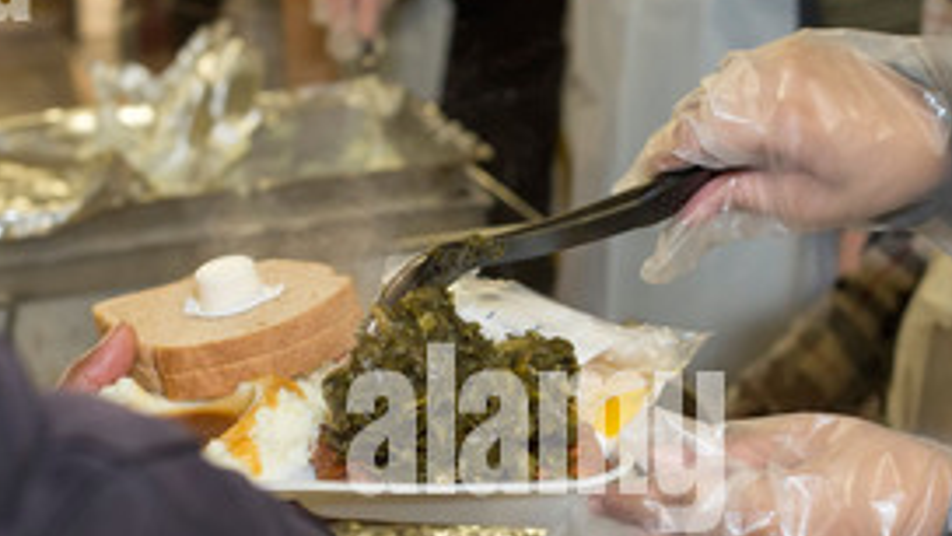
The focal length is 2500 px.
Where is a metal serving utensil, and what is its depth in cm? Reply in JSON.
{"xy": [547, 232], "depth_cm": 115.3}
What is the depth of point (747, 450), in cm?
109.5
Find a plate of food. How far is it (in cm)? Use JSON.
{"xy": [397, 390], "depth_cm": 107.3}
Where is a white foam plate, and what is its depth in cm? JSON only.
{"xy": [446, 502], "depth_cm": 106.3}
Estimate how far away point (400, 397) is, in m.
1.070
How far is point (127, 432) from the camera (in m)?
0.736
